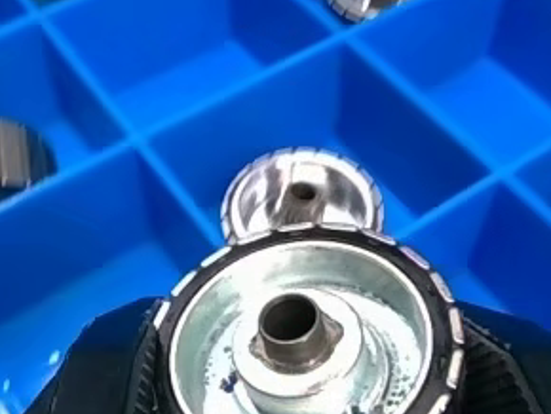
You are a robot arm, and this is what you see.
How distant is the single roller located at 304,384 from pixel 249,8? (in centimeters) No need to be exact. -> 17
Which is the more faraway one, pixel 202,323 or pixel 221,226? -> pixel 221,226
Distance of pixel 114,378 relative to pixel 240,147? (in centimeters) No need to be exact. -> 12
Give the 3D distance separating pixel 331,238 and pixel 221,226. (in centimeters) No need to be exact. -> 10
